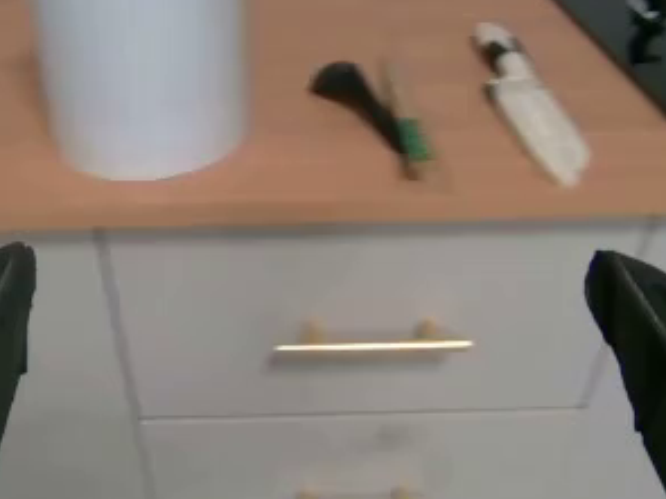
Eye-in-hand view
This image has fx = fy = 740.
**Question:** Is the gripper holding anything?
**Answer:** No, nothing is between the gripper's two black fingers.

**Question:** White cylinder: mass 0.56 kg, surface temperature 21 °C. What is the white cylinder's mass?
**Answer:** 0.56 kg

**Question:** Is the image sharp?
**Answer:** No, the image is rather blurry, with soft edges throughout.

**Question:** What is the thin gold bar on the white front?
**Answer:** A drawer handle.

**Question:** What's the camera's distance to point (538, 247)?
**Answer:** 525mm

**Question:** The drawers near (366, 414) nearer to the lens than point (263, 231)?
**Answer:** No

